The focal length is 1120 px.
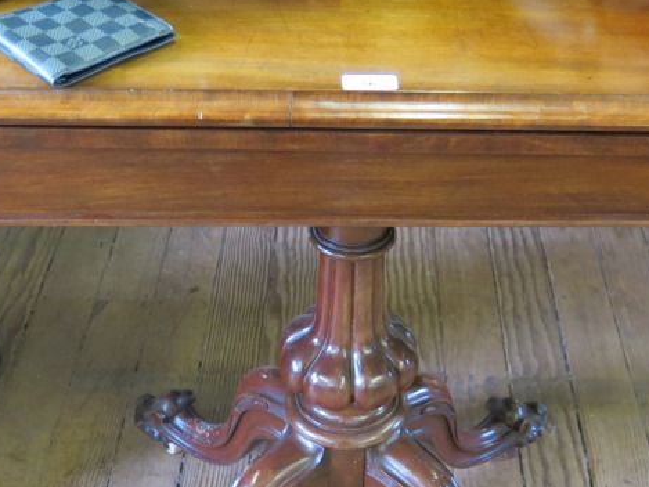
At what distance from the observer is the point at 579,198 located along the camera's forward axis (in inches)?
35.7

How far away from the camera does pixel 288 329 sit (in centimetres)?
127

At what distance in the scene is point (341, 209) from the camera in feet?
2.99

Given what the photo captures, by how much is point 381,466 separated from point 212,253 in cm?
75

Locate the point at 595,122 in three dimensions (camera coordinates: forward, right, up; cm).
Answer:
(84, 21, 9)

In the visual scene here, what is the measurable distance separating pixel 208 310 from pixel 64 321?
22cm

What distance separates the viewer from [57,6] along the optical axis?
0.94 metres

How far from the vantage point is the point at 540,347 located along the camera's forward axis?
170 centimetres

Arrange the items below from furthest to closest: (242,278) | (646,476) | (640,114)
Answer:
(242,278) → (646,476) → (640,114)

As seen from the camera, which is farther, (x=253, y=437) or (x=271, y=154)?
(x=253, y=437)

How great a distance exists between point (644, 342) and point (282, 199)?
98cm

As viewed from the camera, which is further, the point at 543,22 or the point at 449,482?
the point at 449,482

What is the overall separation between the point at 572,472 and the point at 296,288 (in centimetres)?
55

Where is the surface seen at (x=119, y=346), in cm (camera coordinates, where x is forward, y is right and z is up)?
(171, -31, -16)

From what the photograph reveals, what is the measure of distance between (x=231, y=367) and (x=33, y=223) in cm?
77

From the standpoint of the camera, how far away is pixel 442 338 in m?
1.72

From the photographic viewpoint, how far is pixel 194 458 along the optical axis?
151cm

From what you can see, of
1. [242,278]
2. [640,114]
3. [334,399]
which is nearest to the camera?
[640,114]

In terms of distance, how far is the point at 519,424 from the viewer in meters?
1.47

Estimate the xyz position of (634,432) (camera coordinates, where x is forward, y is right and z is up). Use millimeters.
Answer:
(1555, 435, -265)

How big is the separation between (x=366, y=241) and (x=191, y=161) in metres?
0.25

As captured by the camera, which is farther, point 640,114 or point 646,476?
point 646,476

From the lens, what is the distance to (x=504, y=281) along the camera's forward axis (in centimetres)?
184
